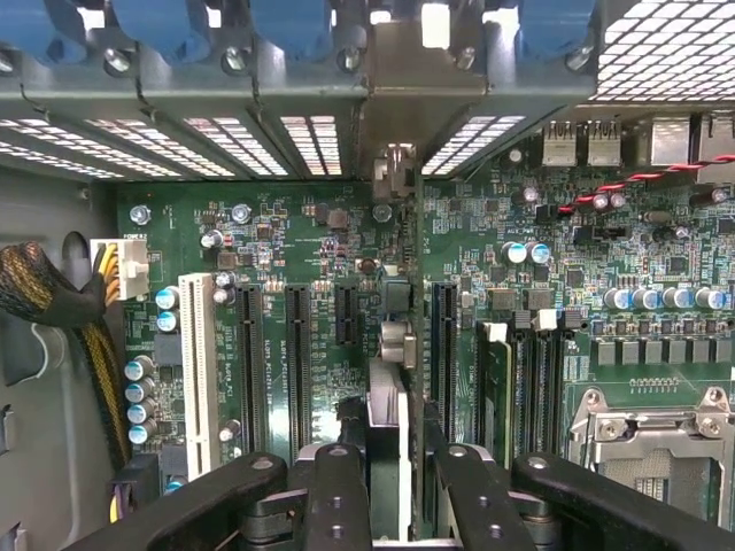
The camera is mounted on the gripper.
(1) Tell me the distance between the camera and point (366,21).
Solution: Looks like 3.0 inches.
(2) How far off is the green board located at (574,264) from whoever took this picture?
Solution: The camera is 7.6 inches from the green board located at (574,264).
(3) Which sits in front relative to the camera, point (517,268) or the card located at (387,441)?
Solution: The card located at (387,441), I think.
(4) Which is closest to the camera between the blue clips located at (300,23) and point (602,489)?
Solution: The blue clips located at (300,23) are nearer.
(5) need distance the card located at (387,441) to the green board located at (574,264)
Solution: About 4.7 inches, straight-line.
(6) In this picture, how far from the camera is point (575,318)?
Solution: Estimated at 7.0 inches.
(7) camera to point (634,191) distance pls
Solution: It's about 7.5 inches away.
(8) Range to point (286,530)?
Solution: Maybe 3.8 inches.
